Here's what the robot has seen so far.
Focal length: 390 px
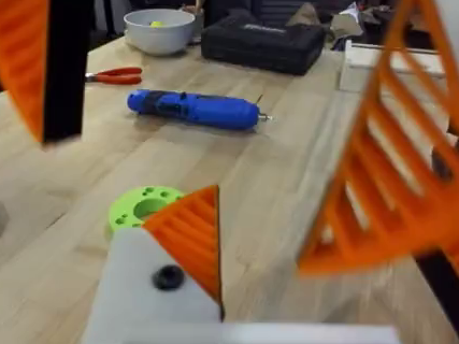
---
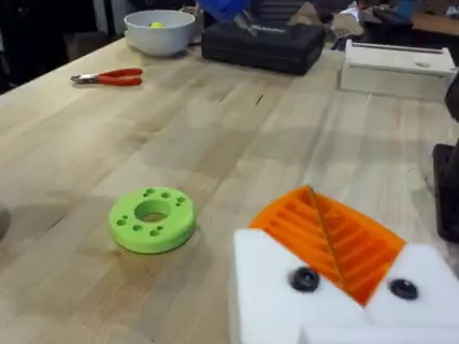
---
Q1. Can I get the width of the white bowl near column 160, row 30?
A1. Roughly 14.7 cm.

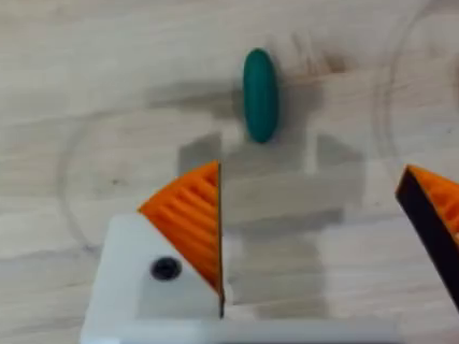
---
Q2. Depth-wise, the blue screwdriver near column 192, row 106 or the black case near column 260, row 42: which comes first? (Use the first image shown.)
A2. Pretty sure it's the blue screwdriver.

